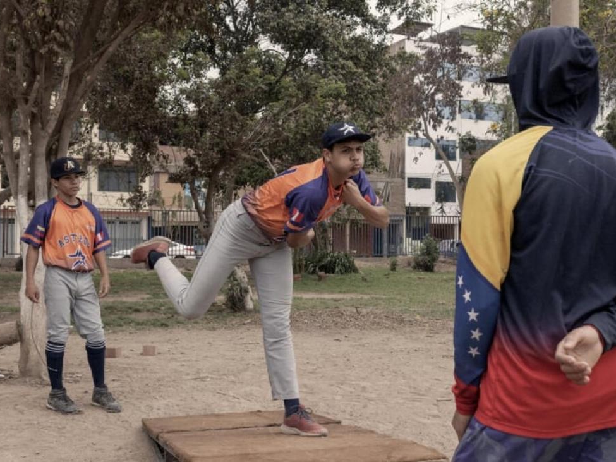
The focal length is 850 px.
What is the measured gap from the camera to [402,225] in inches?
1545

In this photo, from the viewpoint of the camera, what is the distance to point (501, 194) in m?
2.20

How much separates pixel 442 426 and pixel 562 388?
452 cm

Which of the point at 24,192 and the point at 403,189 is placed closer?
the point at 24,192

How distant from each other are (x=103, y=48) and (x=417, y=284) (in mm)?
16716

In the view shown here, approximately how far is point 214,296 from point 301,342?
22.6ft

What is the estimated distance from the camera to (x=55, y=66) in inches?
403

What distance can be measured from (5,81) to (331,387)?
4.51 m

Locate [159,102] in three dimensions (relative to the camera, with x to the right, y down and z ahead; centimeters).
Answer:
(-294, -254, 1679)

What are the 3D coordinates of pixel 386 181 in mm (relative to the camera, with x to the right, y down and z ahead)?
(4267, -2719, 46173)

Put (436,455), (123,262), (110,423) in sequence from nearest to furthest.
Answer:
(436,455), (110,423), (123,262)

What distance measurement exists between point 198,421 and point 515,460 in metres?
3.63

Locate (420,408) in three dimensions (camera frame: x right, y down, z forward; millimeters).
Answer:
(966, 1525, 7282)

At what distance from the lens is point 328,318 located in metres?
14.6

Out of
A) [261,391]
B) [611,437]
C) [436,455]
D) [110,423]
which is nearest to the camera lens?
[611,437]

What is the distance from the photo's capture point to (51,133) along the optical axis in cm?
875

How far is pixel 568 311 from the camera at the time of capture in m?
2.24

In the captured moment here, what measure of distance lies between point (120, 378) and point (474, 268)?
676 cm

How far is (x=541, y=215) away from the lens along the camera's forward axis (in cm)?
221

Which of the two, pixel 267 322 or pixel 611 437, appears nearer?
pixel 611 437

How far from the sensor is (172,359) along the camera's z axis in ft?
32.8

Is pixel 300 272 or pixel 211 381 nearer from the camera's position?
pixel 211 381

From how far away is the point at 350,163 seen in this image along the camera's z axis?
181 inches
